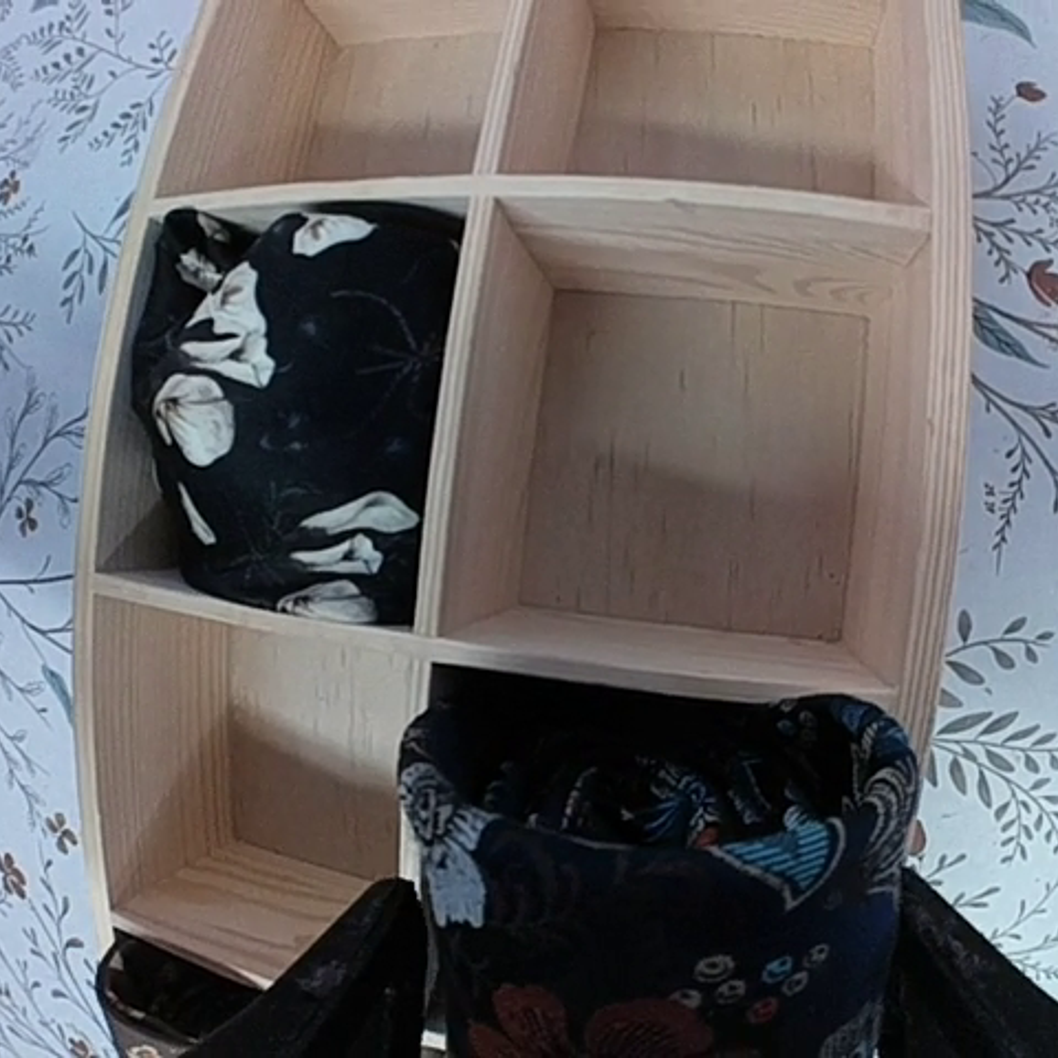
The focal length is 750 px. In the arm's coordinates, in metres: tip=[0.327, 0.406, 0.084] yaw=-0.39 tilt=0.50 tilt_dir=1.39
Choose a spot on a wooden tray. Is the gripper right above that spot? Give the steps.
Wooden tray: pixel (697, 474)
Going straight down, the gripper lands at: (643, 909)
Gap right in the image ≈ 0.006 m
Gap up in the image ≈ 0.066 m
Image right, in the arm's axes = (cos(yaw), sin(yaw)) = (cos(-0.39), sin(-0.39)) = (0.925, -0.380)
Image up, in the arm's axes = (-sin(yaw), cos(yaw)) = (0.380, 0.925)
Move = gap right × image right + gap up × image up = 0.006 × (0.925, -0.380) + 0.066 × (0.380, 0.925) = (0.031, 0.059) m
Goal = tip + move = (0.327, 0.406) + (0.031, 0.059) = (0.358, 0.465) m
Distance to move = √(0.031² + 0.059²) = 0.067 m
Lined up (within 0.02 m)? 0.067 ≥ 0.02, so no
